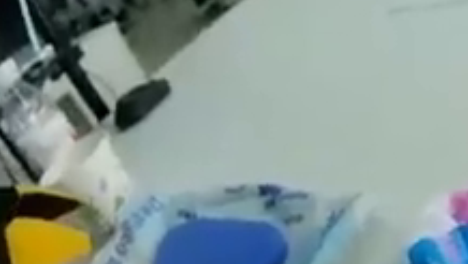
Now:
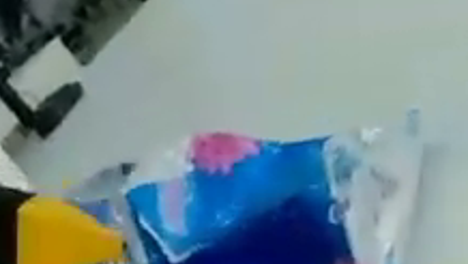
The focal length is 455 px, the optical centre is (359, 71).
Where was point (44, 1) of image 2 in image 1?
out of view
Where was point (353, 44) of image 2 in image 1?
out of view
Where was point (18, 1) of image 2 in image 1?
out of view
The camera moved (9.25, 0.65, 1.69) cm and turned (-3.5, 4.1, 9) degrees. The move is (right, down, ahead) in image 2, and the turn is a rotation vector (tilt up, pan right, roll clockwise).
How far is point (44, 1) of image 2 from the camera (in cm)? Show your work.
In image 1: out of view, so can't triangulate
Depth ≈ 445.8 cm
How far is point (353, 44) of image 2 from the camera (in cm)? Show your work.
In image 1: out of view, so can't triangulate
Depth ≈ 28.3 cm
